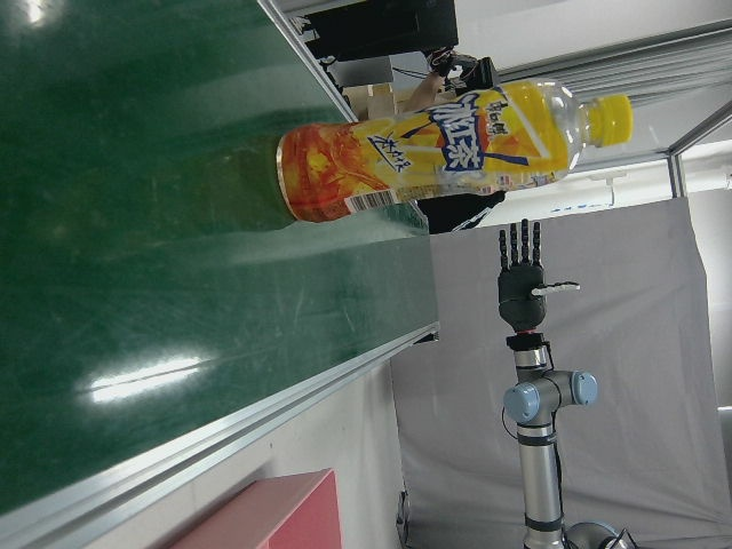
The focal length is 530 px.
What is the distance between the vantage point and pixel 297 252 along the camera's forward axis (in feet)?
1.186

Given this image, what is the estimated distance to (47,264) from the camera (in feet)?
0.485

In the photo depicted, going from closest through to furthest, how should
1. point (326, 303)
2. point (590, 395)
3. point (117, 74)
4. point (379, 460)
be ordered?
1. point (117, 74)
2. point (326, 303)
3. point (590, 395)
4. point (379, 460)

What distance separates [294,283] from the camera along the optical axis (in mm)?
349

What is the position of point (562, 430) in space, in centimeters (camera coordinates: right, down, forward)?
(57.3, 46.1, 155.4)

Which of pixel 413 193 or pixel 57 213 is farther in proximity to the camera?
pixel 413 193

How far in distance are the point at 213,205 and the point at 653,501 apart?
166.1 cm

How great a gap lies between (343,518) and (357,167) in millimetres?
868

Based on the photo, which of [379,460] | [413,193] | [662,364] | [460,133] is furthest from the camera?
[662,364]

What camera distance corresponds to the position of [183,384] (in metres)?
0.208

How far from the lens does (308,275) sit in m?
0.379

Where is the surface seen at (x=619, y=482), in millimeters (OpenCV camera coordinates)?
(720, 595, 1506)

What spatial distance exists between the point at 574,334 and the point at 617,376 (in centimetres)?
16.5

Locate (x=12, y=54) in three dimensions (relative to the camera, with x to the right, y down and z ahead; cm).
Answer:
(-9.8, -6.0, 14.4)

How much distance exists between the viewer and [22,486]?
5.26 inches

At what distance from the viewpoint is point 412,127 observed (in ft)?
1.092

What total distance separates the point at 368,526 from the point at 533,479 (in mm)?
379

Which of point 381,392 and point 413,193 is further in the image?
point 381,392

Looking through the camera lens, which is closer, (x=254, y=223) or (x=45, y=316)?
(x=45, y=316)

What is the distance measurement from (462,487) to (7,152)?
167.9 centimetres

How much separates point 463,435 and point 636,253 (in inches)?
29.27

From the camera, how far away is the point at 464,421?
5.343 ft

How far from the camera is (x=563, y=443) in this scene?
1.550 metres
